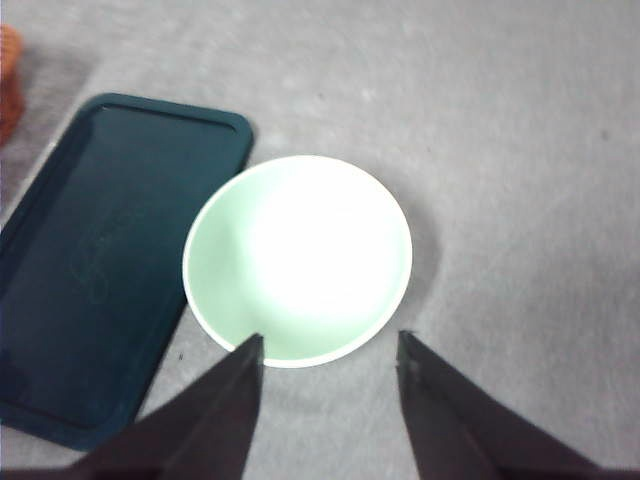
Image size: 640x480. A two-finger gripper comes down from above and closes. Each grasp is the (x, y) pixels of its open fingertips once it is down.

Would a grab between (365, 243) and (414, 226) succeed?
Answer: Yes

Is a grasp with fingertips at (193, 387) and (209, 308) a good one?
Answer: No

